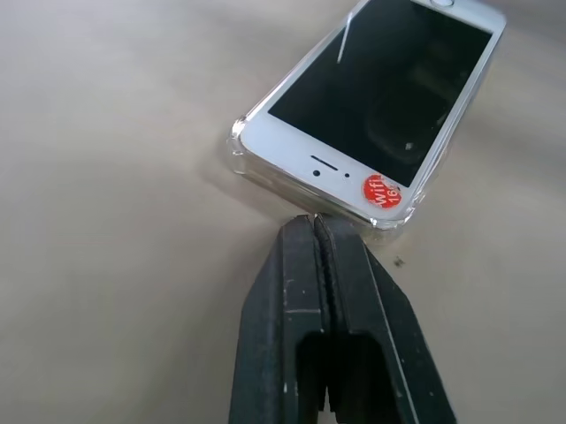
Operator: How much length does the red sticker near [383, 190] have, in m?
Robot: I make the red sticker near [383, 190] about 0.012 m.
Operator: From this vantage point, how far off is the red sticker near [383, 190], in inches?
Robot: Roughly 4.2 in from the viewpoint.
